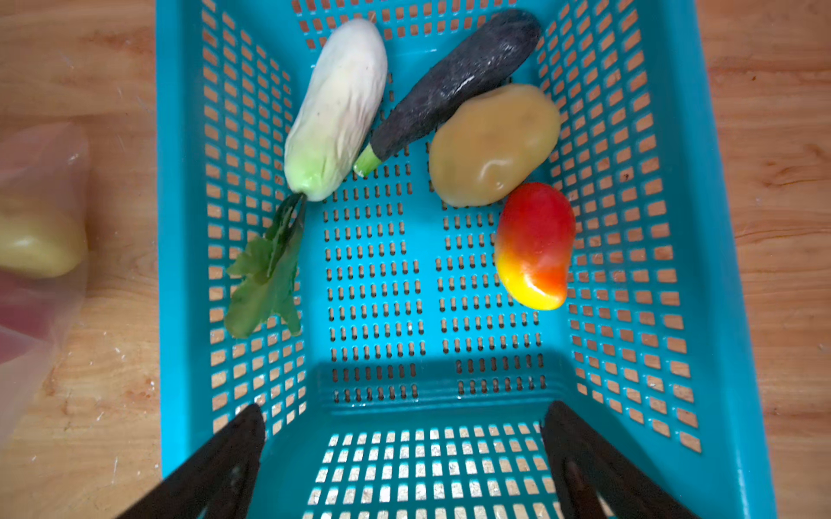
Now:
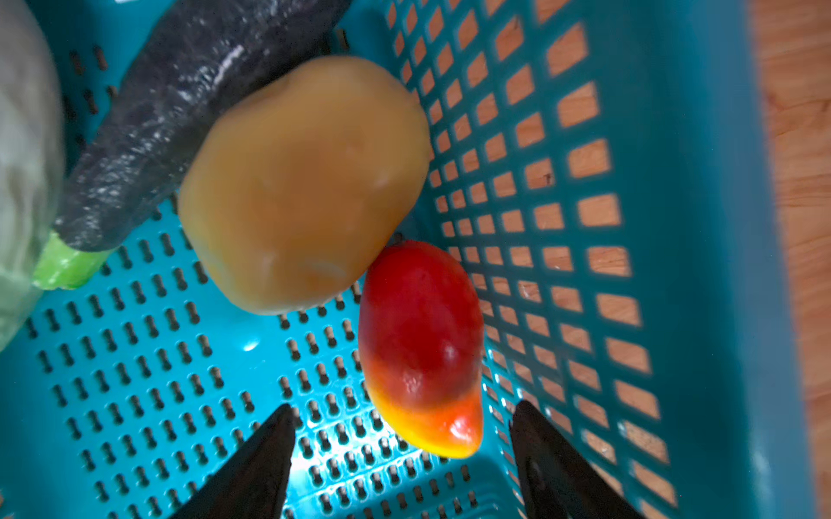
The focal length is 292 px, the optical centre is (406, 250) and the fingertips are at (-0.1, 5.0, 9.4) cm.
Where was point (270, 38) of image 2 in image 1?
[486, 74]
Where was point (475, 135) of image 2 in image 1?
[589, 142]
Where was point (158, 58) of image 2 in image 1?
[436, 77]
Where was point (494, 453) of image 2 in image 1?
[565, 345]
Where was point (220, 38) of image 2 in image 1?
[466, 71]
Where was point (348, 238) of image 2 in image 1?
[509, 169]
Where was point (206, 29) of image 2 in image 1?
[462, 67]
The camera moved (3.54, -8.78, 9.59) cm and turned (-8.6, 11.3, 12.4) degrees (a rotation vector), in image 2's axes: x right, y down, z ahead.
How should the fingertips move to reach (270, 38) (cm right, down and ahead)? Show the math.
Same point in image 1: (486, 74)
Lens distortion: small
With the camera's turn undone = (486, 74) rotated by (8.6, -11.3, -12.4) degrees = (385, 5)
Disparity in x = 385 − 270 = 115 px
Pixels from centre = 385 − 406 = -21 px
Depth = (focal length × move right − pixels from centre × move ahead) ÷ disparity = (292 × 3.54 − (-21) × 9.59) ÷ 115 = (1033.68 − (-201.39)) ÷ 115 = 1235.07 ÷ 115 = 10.7 cm
Right of the camera ≈ -5.0 cm
Down from the camera ≈ -7.3 cm
Offset = (right, down, depth) − fingertips = (-5.0, -7.3, 10.7) − (-0.1, 5.0, 9.4) = (-4.9, -12.3, 1.3) cm
Would closing now pinch that exact spot? no
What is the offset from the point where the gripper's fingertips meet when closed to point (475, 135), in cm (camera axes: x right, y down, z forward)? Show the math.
Same point in image 1: (589, 142)
Lens distortion: small, but non-square pixels can throw off triangulation
Depth ≈ 9.4 cm
Right of the camera ≈ 2.2 cm
Down from the camera ≈ -3.5 cm
Offset = (right, down, depth) − fingertips = (2.2, -3.5, 9.4) − (-0.1, 5.0, 9.4) = (2.3, -8.5, 0.0) cm
Would closing now pinch that exact spot? no
